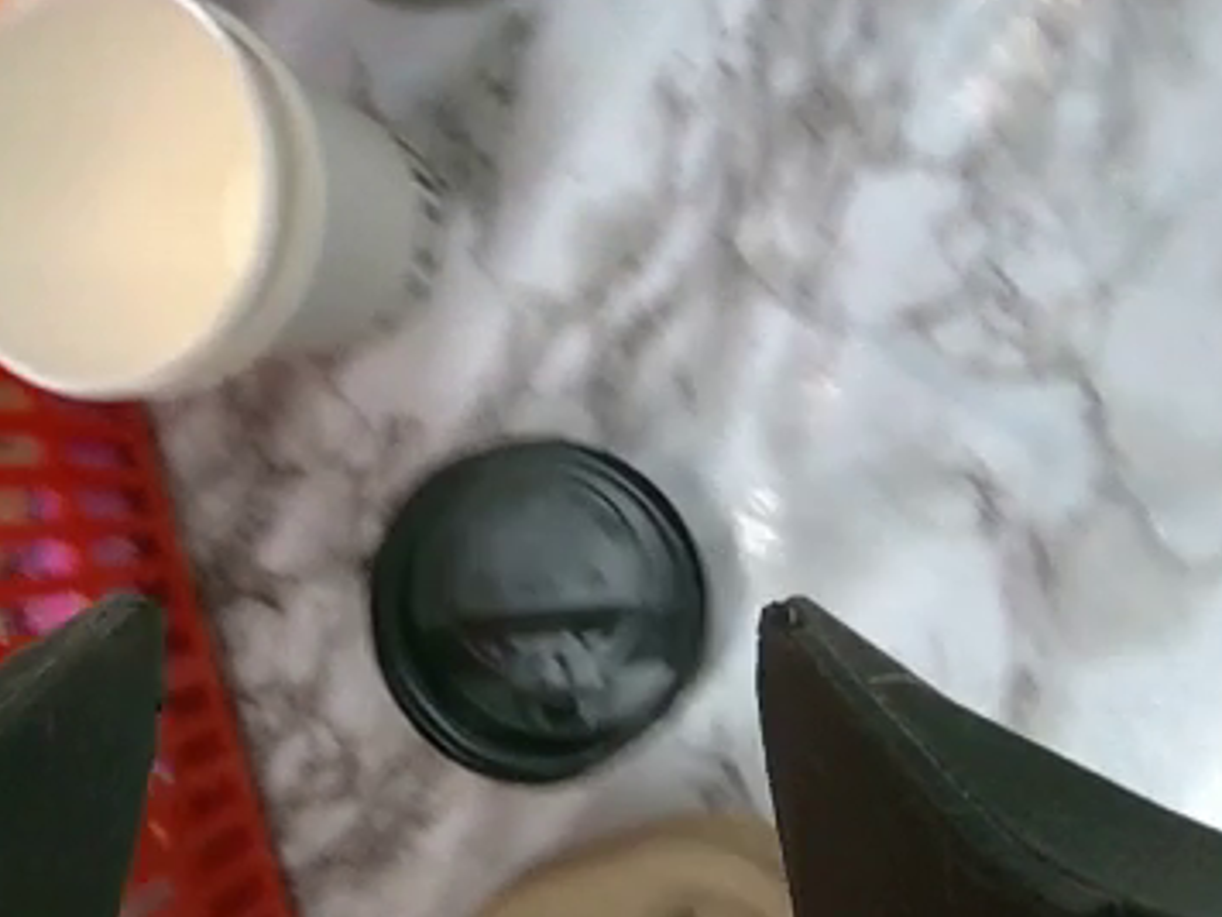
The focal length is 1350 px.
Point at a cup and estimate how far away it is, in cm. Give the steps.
Location: (156, 218)
Edge pixels: (31, 381), (273, 52)
Size in pixels = √((273 - 31)² + (381 - 52)²) = 408 px
Actual size ≈ 8.7 cm
Distance from the camera = focal length · actual size / size in pixels = 1350 · 8.7 / 408 = 28.8 cm
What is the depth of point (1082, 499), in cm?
33.8
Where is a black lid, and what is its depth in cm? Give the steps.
Location: (540, 571)
Edge pixels: (417, 726), (654, 488)
Size in pixels = √((654 - 417)² + (726 - 488)²) = 336 px
Actual size ≈ 9.2 cm
Distance from the camera = focal length · actual size / size in pixels = 1350 · 9.2 / 336 = 37.0 cm
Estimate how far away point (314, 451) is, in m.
0.408
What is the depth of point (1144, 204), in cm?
32.9
